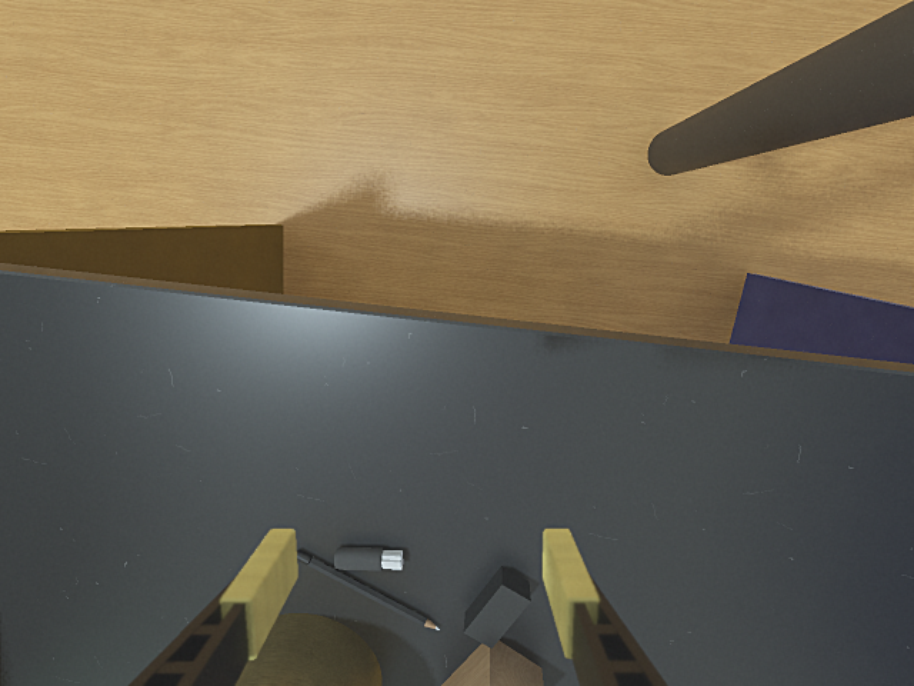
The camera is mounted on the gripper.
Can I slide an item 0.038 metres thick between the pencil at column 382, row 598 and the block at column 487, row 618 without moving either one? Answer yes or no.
No
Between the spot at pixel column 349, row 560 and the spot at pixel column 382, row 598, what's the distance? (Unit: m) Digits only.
0.046
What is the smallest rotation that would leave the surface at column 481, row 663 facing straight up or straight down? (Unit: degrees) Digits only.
90
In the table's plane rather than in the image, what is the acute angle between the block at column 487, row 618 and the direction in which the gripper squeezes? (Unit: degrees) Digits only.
58
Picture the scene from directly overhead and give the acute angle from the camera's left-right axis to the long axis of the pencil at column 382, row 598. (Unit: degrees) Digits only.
30
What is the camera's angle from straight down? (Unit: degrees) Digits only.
15
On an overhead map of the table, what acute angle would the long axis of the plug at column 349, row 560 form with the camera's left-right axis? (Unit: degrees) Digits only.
2
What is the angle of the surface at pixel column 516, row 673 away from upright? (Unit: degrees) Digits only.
0
